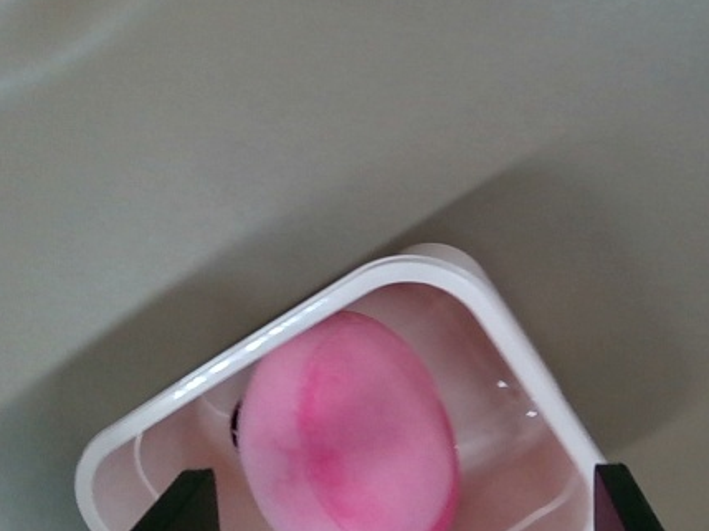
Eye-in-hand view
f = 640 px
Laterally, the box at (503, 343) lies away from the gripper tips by 4.3 centimeters to the right.
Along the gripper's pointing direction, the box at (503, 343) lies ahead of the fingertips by 20.0 centimeters.
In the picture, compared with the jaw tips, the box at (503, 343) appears higher.
